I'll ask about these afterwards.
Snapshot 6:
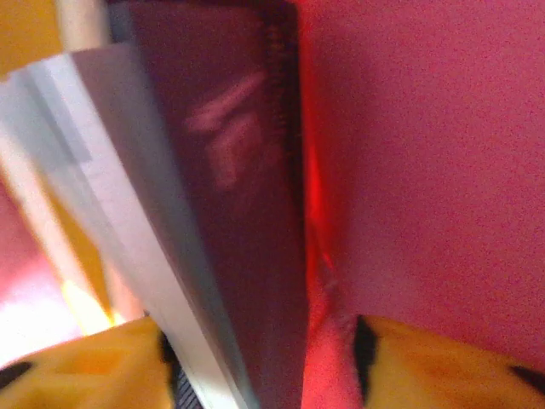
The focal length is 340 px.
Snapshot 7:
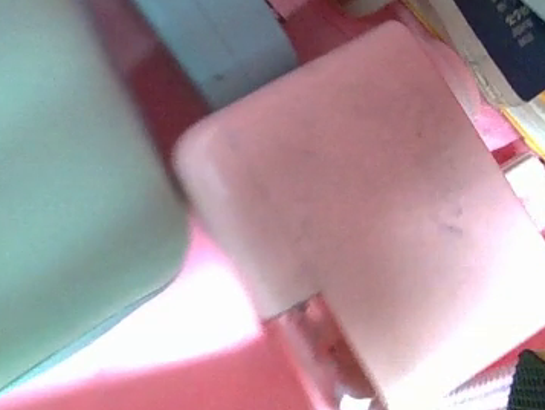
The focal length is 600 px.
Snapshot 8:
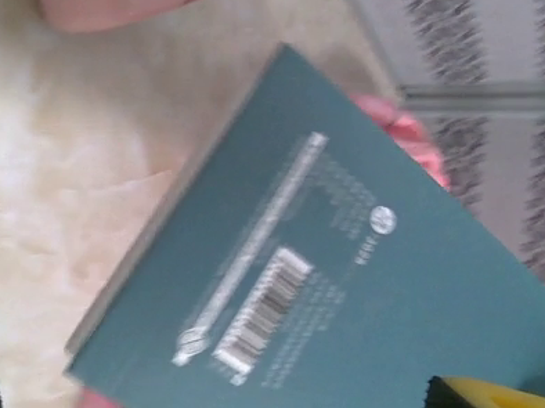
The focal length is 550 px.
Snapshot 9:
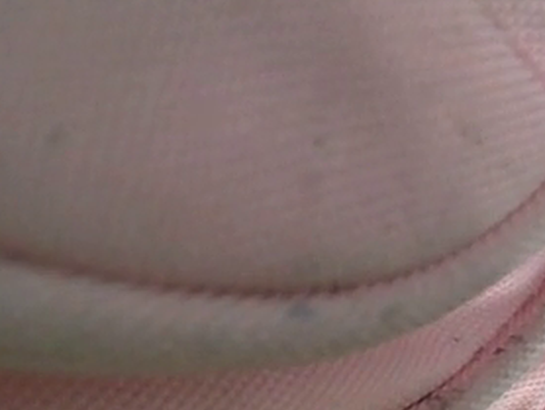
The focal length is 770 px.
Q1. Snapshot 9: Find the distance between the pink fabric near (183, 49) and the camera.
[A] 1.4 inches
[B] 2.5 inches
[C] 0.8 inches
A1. B

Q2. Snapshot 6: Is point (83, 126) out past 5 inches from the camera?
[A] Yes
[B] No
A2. B

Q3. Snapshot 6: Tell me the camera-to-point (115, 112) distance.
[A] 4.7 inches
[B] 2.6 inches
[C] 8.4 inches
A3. B

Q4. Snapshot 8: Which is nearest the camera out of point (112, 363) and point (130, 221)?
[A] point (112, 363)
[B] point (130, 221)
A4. A

